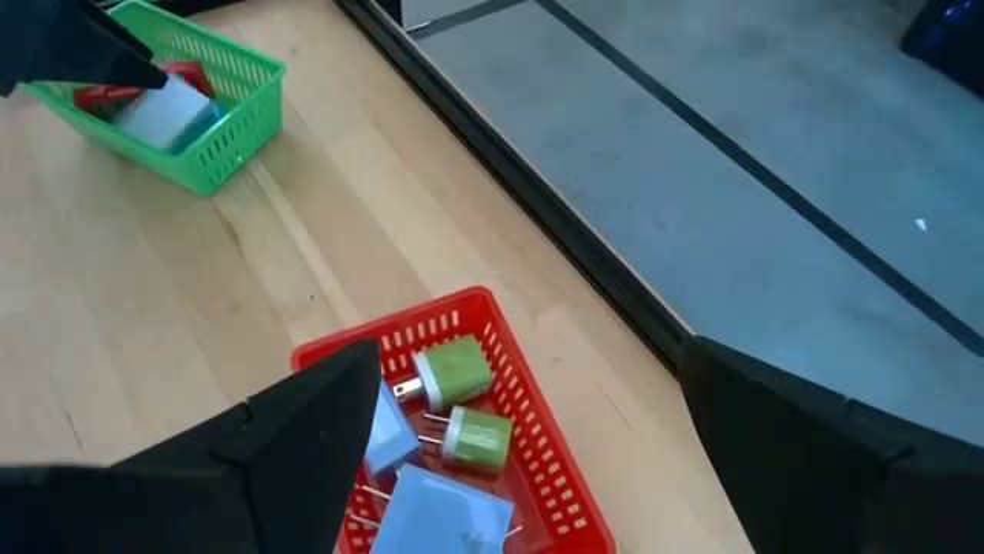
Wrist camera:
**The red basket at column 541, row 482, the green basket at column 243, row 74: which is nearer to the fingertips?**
Pretty sure it's the red basket.

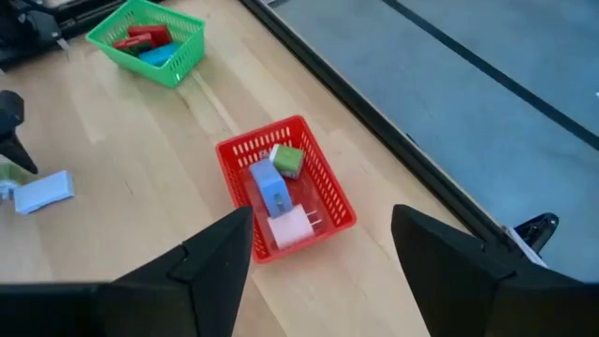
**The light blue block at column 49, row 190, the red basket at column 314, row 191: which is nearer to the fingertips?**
Pretty sure it's the red basket.

